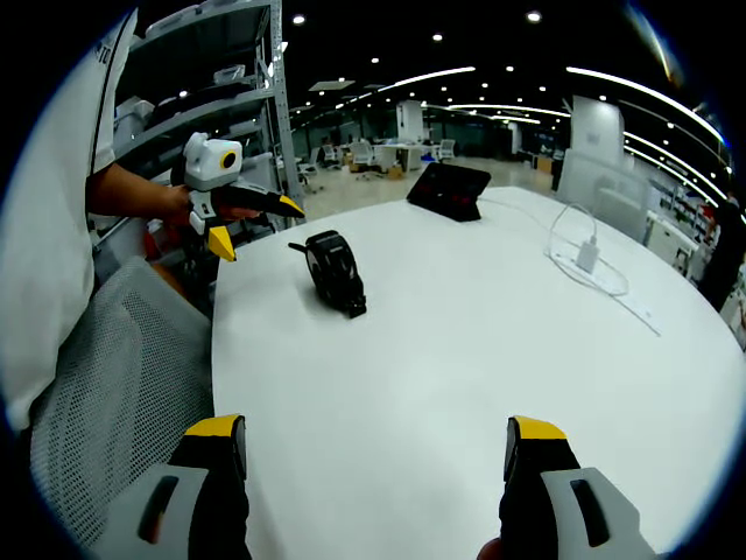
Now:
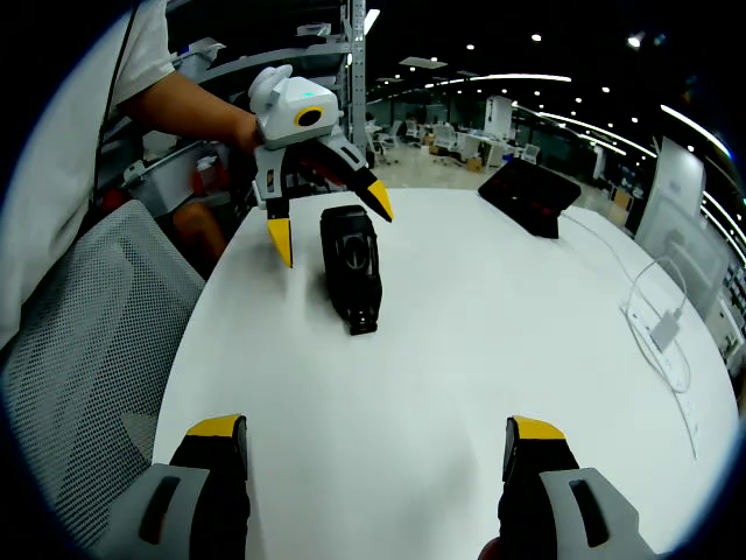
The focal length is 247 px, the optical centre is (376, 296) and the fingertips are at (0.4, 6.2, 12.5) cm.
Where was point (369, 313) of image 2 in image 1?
[358, 300]
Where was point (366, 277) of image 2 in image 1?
[349, 276]
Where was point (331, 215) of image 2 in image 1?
[314, 240]
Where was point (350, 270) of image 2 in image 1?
[340, 272]
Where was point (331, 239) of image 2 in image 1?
[321, 255]
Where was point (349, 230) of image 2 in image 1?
[331, 246]
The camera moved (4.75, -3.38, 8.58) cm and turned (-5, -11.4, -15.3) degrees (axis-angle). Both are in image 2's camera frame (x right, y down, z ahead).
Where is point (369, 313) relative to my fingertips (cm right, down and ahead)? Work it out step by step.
Match in image 1: (358, 300)
Lens distortion: small
Corrected for the turn = (358, 300) rotated by (5, 11.4, 15.3) degrees = (409, 280)
Shift in x = 409 - 369 = 40 px
Pixels from centre = 409 - 376 = 33 px
Depth = (focal length · move right - pixels from centre · move ahead) / shift = (247 · 4.75 - 33 · 8.58) / 40 = (1173.25 - 283.14) / 40 = 890.11 / 40 = 22.3 cm
Right of the camera = (x - centre x) · depth / focal length = (369 - 376) · 22.3 / 247 = -0.6 cm
Down from the camera = (y - centre y) · depth / focal length = (313 - 296) · 22.3 / 247 = 1.5 cm
From the fingertips = (right, down, depth) - fingertips = (-0.6, 1.5, 22.3) - (0.4, 6.2, 12.5) = (-1.0, -4.7, 9.8) cm
Between the fingers? no
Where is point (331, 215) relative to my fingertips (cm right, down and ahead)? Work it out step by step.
Match in image 1: (314, 240)
Lens distortion: small
Corrected for the turn = (314, 240) rotated by (5, 11.4, 15.3) degrees = (383, 211)
Shift in x = 383 - 331 = 52 px
Pixels from centre = 383 - 376 = 7 px
Depth = (focal length · move right - pixels from centre · move ahead) / shift = (247 · 4.75 - 7 · 8.58) / 52 = (1173.25 - 60.06) / 52 = 1113.19 / 52 = 21.4 cm
Right of the camera ≈ -4.1 cm
Down from the camera ≈ -7.4 cm
From the fingertips = (right, down, depth) - fingertips = (-4.1, -7.4, 21.4) - (0.4, 6.2, 12.5) = (-4.5, -13.6, 8.9) cm
Between the fingers? no
